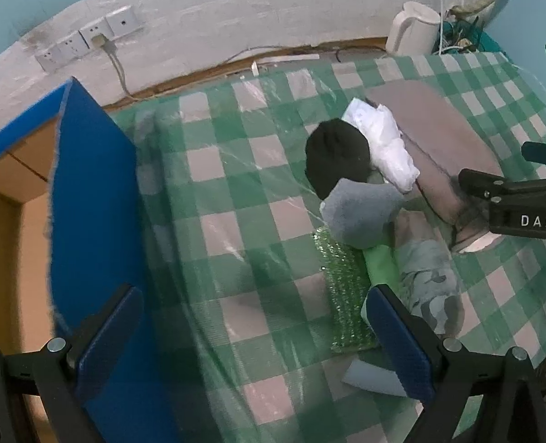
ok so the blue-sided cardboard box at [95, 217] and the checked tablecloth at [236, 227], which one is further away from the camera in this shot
The checked tablecloth is deeper.
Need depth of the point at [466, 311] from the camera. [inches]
7.9 inches or so.
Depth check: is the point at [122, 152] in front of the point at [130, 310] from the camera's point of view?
no
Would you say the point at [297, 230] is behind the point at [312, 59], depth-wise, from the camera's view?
no
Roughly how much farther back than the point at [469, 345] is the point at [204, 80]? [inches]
Roughly 23.3 inches farther from the camera.
